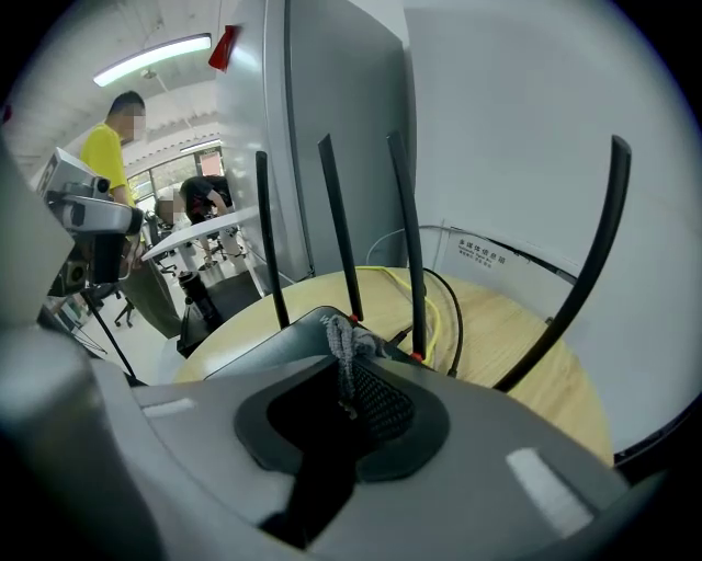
The spot at (394, 155) lies at roughly 0.09 m from the camera.
The real-world distance between the spot at (439, 327) and the spot at (230, 225) is approximately 0.96 m.
In terms of distance to the camera, between the spot at (419, 172) and the spot at (480, 217) the larger belongs to the spot at (419, 172).
The distance from the camera to the spot at (493, 350) is 0.17 m.
The depth of the spot at (439, 327) is 0.19 m.
From where the picture was taken, the spot at (230, 225) is about 0.73 m away.
The distance from the camera to the spot at (468, 342) is 0.18 m.
